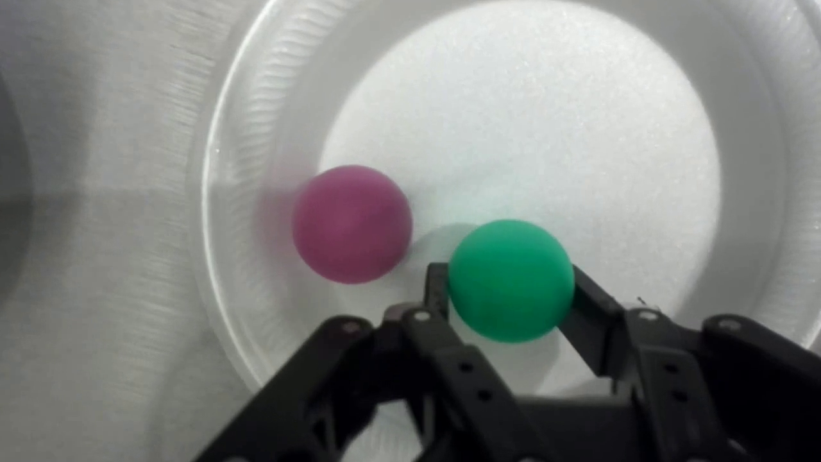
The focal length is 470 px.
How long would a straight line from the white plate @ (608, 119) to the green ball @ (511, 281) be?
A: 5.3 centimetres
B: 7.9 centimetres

B

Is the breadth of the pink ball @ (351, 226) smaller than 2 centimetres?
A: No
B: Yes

A

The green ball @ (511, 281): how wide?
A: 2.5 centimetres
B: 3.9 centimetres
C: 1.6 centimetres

B

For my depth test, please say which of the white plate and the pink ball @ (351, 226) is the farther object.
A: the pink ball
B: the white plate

B

